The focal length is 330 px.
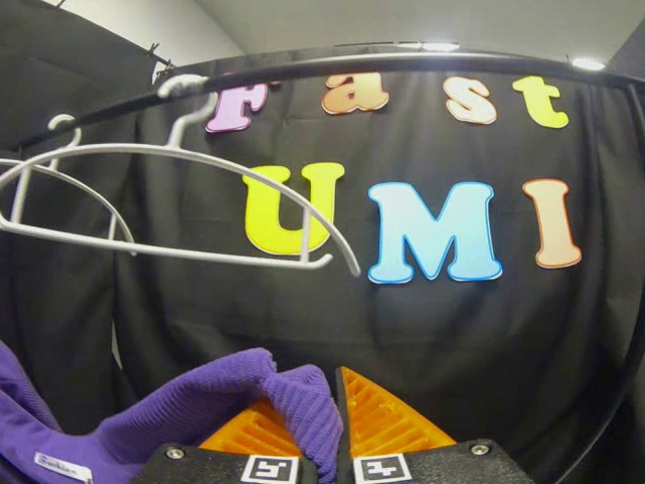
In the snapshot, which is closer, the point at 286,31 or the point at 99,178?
the point at 99,178

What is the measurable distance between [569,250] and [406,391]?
62.8 cm

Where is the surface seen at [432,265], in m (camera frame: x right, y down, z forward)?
(0.281, 0.070, 0.797)

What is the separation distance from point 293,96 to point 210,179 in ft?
1.42

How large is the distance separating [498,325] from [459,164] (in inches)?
20.46

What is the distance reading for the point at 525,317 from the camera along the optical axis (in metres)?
0.72

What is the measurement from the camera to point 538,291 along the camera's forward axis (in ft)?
2.37

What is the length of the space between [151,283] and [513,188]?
1167 millimetres

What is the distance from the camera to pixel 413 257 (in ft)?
2.68

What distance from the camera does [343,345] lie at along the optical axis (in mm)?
800

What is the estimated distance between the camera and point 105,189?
36.10 inches

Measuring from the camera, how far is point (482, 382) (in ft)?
2.34

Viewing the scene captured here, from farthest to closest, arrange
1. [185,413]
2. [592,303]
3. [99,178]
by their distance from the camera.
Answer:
[99,178]
[592,303]
[185,413]

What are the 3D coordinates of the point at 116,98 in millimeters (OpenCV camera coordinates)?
(-975, -742, 1146)

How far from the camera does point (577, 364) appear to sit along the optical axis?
0.66 metres

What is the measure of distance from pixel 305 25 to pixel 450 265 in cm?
293.9

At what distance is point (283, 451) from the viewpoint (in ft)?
0.28

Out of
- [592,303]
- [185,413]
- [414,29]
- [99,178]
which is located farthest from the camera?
[414,29]

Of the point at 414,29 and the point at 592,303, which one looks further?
the point at 414,29

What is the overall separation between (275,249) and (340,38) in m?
2.84

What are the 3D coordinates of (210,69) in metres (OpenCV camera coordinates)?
(-0.478, -0.814, 1.126)

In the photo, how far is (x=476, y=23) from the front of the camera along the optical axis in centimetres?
194.6

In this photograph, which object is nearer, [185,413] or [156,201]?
[185,413]
